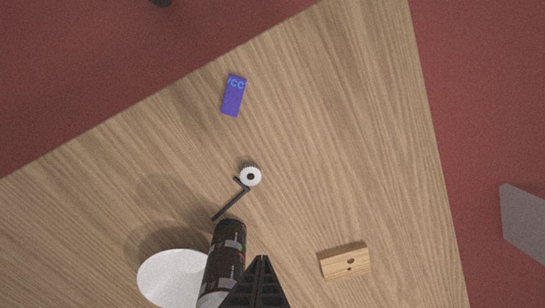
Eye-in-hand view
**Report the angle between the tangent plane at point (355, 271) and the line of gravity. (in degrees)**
90

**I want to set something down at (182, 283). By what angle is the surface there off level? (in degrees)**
45

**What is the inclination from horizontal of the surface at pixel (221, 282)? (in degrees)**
90

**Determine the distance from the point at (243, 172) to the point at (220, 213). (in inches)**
3

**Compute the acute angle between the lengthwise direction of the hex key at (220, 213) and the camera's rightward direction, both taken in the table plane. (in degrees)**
43

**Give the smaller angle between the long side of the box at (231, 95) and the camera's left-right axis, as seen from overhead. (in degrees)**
72

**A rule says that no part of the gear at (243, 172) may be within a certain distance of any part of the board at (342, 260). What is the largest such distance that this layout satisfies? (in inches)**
8

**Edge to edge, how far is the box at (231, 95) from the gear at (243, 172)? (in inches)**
3

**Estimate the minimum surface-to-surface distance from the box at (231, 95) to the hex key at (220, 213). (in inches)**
4

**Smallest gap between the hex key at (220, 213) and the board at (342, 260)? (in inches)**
7

